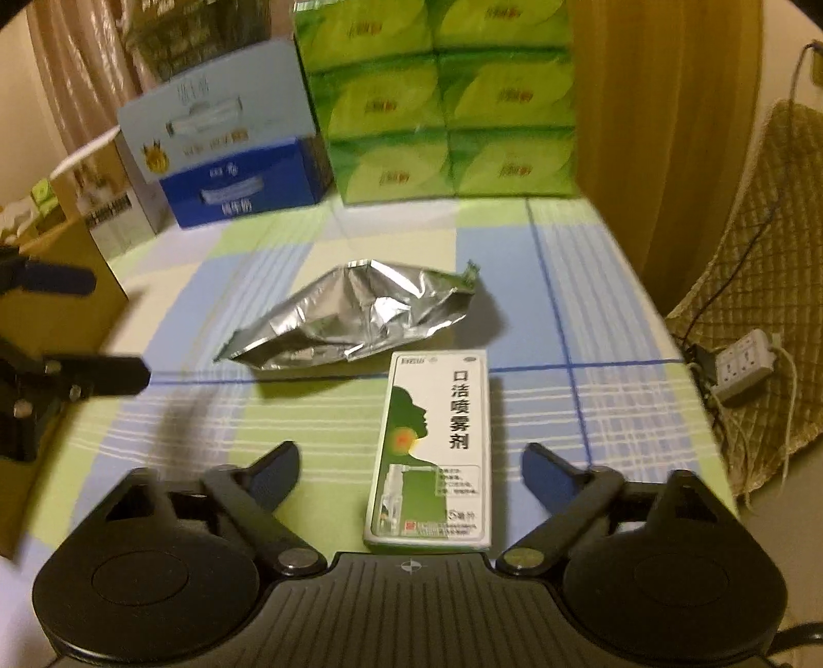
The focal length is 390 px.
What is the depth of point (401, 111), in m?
0.327
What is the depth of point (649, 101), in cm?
44.1
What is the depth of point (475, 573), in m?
0.055
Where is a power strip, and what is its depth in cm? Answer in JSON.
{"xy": [741, 365], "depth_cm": 44.2}
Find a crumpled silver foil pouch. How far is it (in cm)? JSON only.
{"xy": [355, 314], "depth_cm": 25.4}
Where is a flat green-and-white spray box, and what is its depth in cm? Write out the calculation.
Position in the image: (432, 452)
Opposite edges: (378, 450), (490, 450)
Size in pixels = 490 - 378 = 112 px
Real size: about 5.4 cm
Depth = focal length * real size / size in pixels = 390 * 5.4 / 112 = 18.8 cm
